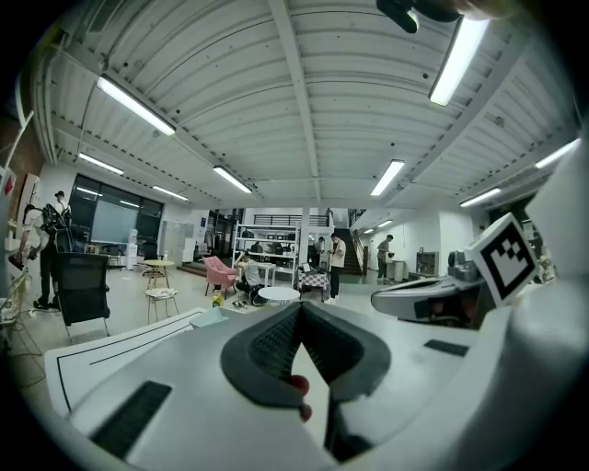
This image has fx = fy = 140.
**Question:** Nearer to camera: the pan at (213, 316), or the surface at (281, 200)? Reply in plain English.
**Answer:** The pan at (213, 316) is closer.

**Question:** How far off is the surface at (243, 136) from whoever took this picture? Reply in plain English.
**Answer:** Maybe 1.90 metres.

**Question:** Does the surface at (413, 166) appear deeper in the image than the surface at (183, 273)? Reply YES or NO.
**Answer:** NO

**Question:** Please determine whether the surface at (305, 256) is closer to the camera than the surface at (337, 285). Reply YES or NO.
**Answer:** NO

